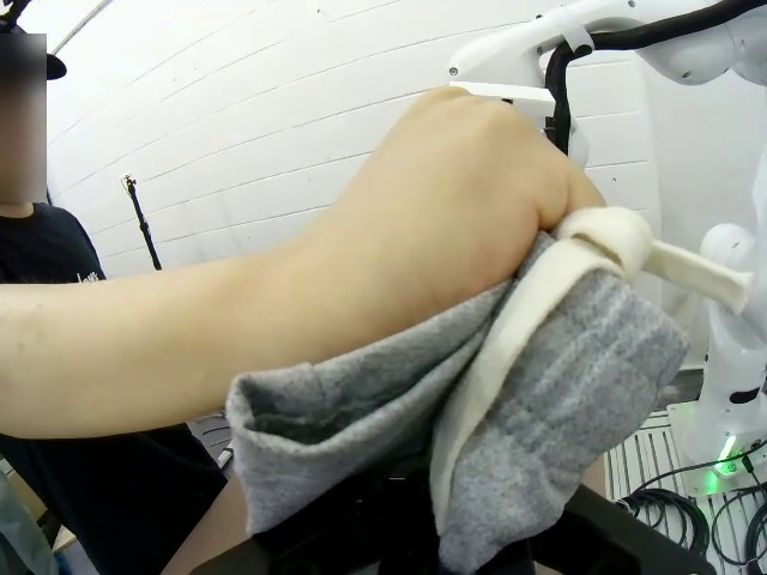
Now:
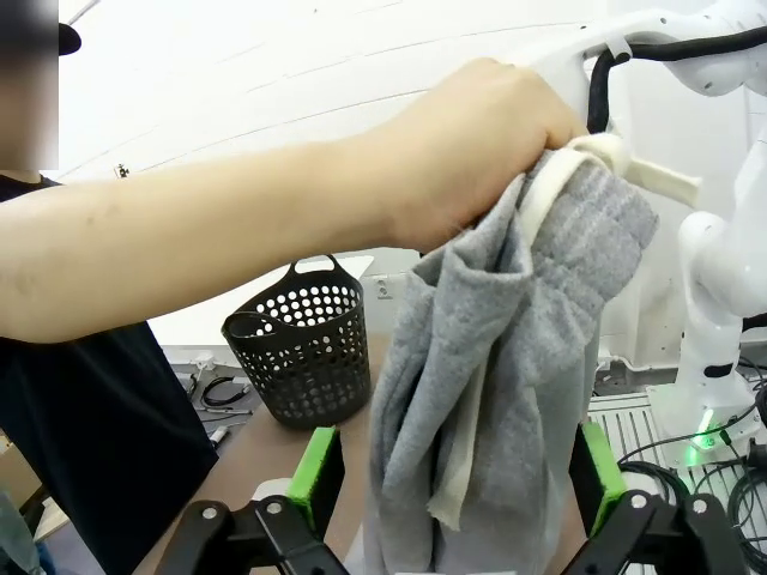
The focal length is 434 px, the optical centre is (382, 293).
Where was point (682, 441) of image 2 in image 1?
[703, 468]
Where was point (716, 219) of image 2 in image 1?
[743, 234]
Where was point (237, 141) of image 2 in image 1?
[245, 148]
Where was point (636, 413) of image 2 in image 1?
[656, 435]
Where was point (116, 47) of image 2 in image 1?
[119, 56]
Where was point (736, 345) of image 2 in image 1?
[762, 368]
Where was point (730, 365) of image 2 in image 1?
[756, 390]
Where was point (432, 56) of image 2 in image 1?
[440, 54]
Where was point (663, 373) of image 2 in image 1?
[685, 374]
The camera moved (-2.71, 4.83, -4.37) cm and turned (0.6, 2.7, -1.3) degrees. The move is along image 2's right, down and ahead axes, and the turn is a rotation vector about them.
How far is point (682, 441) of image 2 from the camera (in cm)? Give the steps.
Same point in image 1: (703, 468)
Lens distortion: too large to triangulate
Depth: about 60.8 cm
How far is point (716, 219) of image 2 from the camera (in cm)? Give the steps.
Same point in image 1: (743, 234)
Lens distortion: too large to triangulate
Depth: about 53.0 cm
